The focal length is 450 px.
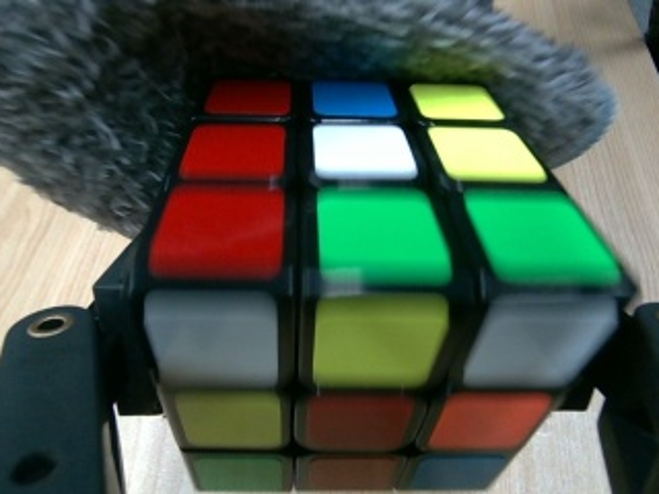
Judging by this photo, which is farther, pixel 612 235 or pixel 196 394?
pixel 612 235

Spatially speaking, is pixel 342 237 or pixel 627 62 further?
pixel 627 62

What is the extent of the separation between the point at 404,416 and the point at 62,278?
0.22 metres

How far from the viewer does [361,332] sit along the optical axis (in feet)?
0.20

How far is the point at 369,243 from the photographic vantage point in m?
0.06

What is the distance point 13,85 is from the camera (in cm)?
7.1

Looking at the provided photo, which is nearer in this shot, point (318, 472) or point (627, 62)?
point (318, 472)

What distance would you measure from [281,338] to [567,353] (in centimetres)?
4.0

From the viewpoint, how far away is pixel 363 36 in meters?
0.08

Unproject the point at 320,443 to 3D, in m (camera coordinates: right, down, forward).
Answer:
(-0.002, 0.034, 0.077)

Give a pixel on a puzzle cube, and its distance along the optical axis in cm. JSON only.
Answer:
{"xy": [357, 237], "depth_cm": 6.1}

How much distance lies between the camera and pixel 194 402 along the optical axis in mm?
68

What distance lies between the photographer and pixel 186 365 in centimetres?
6.2

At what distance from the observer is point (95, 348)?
0.07m

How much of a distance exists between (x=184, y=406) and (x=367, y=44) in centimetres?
7.0

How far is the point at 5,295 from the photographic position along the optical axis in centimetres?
23.0

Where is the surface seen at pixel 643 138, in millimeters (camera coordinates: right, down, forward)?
(152, -53, 223)

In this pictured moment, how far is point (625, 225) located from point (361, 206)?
18.3cm
